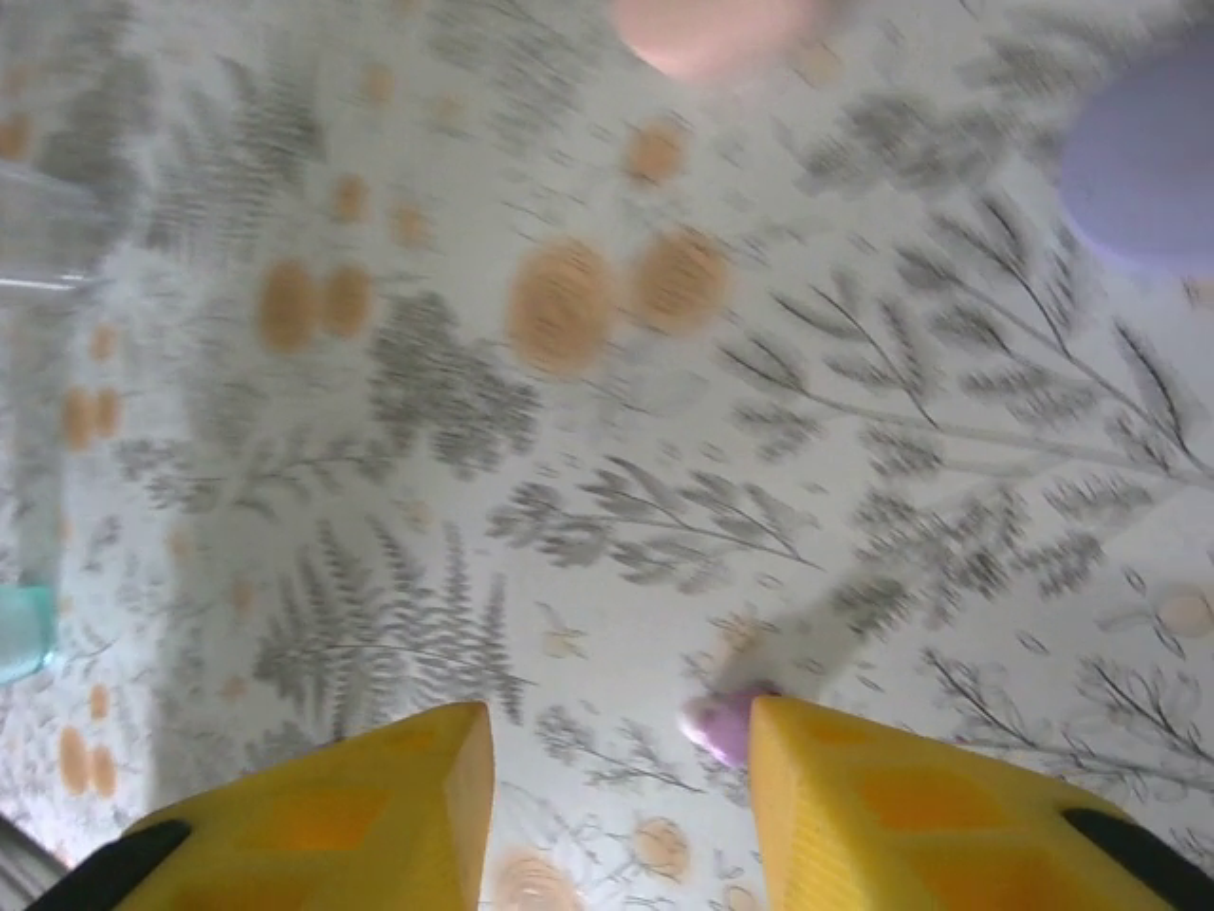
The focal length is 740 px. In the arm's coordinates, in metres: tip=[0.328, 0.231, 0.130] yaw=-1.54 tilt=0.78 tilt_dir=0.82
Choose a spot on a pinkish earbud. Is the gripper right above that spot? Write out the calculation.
Pinkish earbud: pixel (717, 722)
Where the gripper would land: (869, 626)
Gap right in the picture ~ -0.037 m
Gap up in the picture ~ -0.026 m
Picture right, in the arm's axes = (cos(yaw), sin(yaw)) = (cos(-1.54), sin(-1.54)) = (0.031, -1.000)
Picture up, in the arm's axes = (-sin(yaw), cos(yaw)) = (1.000, 0.031)
Move = gap right * picture right + gap up * picture up = -0.037 * (0.031, -1.000) + (-0.026) * (1.000, 0.031) = (-0.027, 0.036) m
Goal = tip + move = (0.328, 0.231) + (-0.027, 0.036) = (0.301, 0.267) m
Distance to move = sqrt((-0.027)**2 + 0.036**2) = 0.045 m
Lined up (within 0.02 m)? 0.045 >= 0.02, so no
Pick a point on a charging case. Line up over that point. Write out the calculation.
Charging case: pixel (1148, 171)
Where the gripper would land: (869, 626)
Gap right in the picture ~ 0.061 m
Gap up in the picture ~ 0.085 m
Picture right, in the arm's axes = (cos(yaw), sin(yaw)) = (cos(-1.54), sin(-1.54)) = (0.031, -1.000)
Picture up, in the arm's axes = (-sin(yaw), cos(yaw)) = (1.000, 0.031)
Move = gap right * picture right + gap up * picture up = 0.061 * (0.031, -1.000) + 0.085 * (1.000, 0.031) = (0.087, -0.058) m
Goal = tip + move = (0.328, 0.231) + (0.087, -0.058) = (0.415, 0.173) m
Distance to move = sqrt(0.087**2 + (-0.058)**2) = 0.105 m
Lined up already (within 0.02 m)? 0.105 >= 0.02, so no
